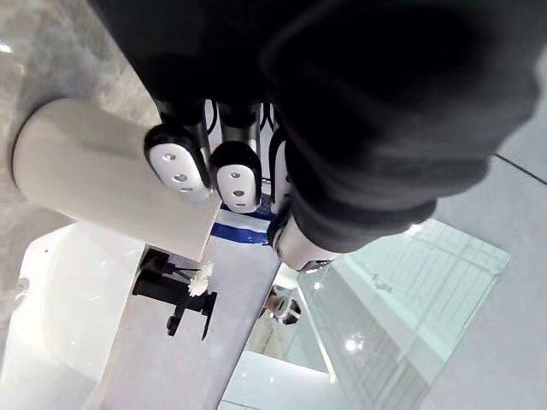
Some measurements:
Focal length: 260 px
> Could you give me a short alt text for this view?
A dark robotic gripper above a light surface with a pale cylinder and a small white flower.
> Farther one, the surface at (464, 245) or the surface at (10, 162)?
The surface at (464, 245)
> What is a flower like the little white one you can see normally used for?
It is normally used as decoration.
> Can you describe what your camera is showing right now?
I see dark gripper parts with pale pads over a light surface, near a pale cylinder, a black object beside a small white flower, a glossy white area and a reflective panel.
